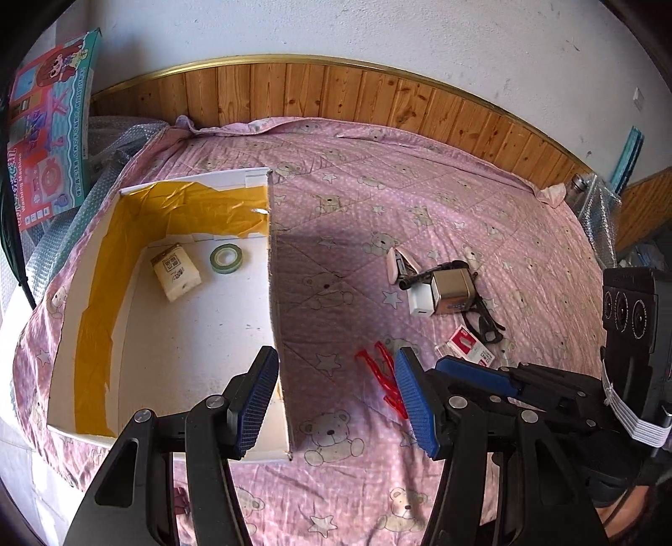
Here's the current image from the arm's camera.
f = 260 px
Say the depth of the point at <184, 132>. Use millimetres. about 502 millimetres
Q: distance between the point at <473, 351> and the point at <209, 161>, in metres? about 0.614 metres
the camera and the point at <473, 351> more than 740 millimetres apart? nope
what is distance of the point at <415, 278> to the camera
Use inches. about 13.1 inches
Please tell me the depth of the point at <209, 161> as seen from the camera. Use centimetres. about 47.7 centimetres
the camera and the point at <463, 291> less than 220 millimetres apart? nope
